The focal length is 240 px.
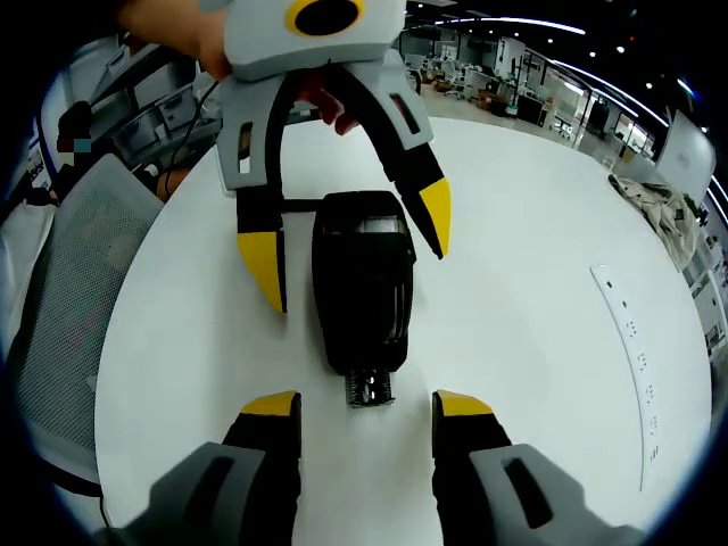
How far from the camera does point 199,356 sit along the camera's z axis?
145 millimetres

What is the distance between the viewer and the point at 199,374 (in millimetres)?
137

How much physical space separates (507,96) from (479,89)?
1.943 feet

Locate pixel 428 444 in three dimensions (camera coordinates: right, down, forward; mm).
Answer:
(35, 97, 116)

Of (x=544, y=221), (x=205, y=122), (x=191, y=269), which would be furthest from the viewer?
(x=205, y=122)

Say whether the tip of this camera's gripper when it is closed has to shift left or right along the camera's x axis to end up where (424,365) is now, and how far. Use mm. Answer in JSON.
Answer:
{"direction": "right", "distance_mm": 32}

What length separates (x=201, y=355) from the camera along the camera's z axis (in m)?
0.146

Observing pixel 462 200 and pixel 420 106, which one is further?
pixel 462 200

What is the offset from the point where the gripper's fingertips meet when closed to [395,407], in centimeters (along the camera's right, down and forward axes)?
(1.2, 1.5, 0.5)

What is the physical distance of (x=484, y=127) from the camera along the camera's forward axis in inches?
16.78

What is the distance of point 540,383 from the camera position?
0.427ft

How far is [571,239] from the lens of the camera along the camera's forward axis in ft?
0.711

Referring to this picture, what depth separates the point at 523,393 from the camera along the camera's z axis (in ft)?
0.421

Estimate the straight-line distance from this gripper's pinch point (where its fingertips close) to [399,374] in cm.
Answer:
2.3

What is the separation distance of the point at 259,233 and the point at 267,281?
0.026 meters

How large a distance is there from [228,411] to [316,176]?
0.875 ft

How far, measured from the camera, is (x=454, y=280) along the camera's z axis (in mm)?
183

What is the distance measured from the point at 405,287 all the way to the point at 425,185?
2.33 inches

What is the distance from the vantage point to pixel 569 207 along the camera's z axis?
258mm

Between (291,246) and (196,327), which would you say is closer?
(196,327)

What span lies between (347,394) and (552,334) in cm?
16.5

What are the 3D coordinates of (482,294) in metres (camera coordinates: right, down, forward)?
(0.090, 0.010, 0.176)

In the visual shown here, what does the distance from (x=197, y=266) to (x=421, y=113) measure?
232mm

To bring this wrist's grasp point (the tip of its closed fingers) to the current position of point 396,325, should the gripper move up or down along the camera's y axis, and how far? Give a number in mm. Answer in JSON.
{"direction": "up", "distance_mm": 42}

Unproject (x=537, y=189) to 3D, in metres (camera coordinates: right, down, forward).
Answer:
(0.252, -0.137, 0.277)

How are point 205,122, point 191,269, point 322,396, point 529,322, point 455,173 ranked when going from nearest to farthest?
point 322,396, point 529,322, point 191,269, point 455,173, point 205,122
